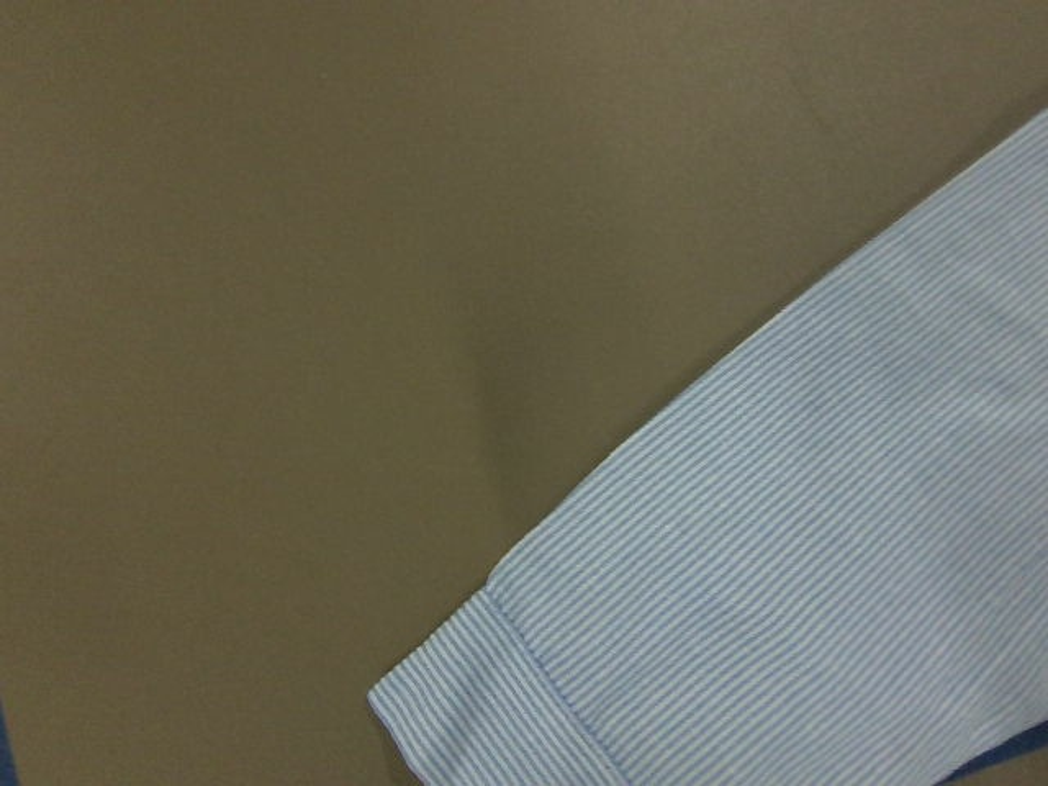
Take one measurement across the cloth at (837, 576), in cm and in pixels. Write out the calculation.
True size ≈ 13.5 cm
Opposite edges: (687, 388), (978, 753)
Size in the image = √((978 − 687)² + (753 − 388)²) = 467 px
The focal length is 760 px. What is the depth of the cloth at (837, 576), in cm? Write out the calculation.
Depth = focal length × true size / size in the image = 760 × 13.5 / 467 = 22.0 cm
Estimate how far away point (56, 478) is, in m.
0.209
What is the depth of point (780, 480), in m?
0.225
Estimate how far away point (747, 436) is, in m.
0.226
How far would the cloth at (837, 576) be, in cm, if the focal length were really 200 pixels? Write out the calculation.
Depth = focal length × true size / size in the image = 200 × 13.5 / 467 = 5.8 cm
